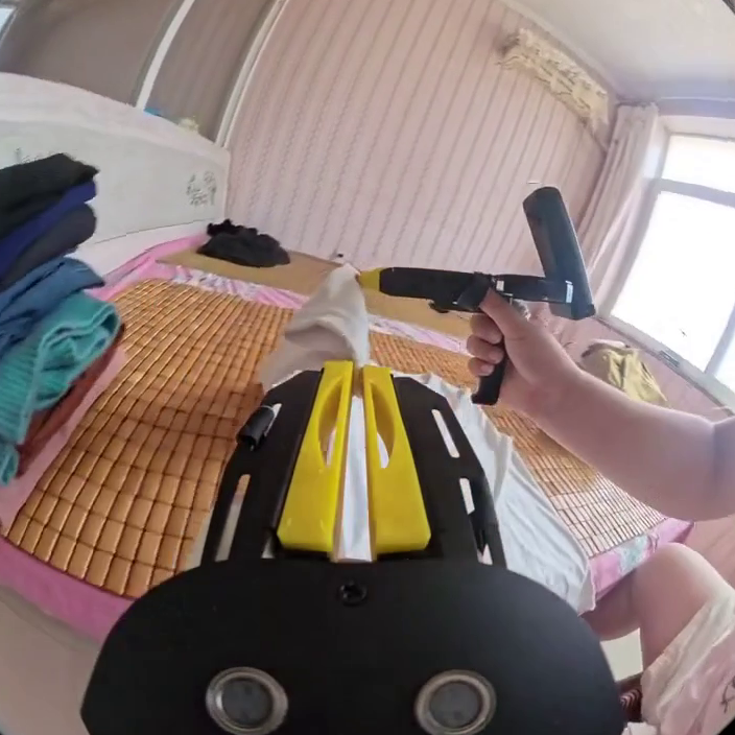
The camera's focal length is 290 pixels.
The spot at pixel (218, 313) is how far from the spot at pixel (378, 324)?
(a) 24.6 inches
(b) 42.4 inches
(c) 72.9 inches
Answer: a
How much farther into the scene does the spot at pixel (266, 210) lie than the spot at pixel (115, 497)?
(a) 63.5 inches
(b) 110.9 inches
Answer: a
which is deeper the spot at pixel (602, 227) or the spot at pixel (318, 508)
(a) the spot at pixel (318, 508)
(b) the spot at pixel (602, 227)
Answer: b
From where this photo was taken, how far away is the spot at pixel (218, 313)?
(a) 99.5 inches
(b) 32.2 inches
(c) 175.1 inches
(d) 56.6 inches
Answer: b
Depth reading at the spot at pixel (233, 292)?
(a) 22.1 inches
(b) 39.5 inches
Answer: b
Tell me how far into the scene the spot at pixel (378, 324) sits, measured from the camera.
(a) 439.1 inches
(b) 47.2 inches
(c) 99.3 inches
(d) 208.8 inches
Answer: b
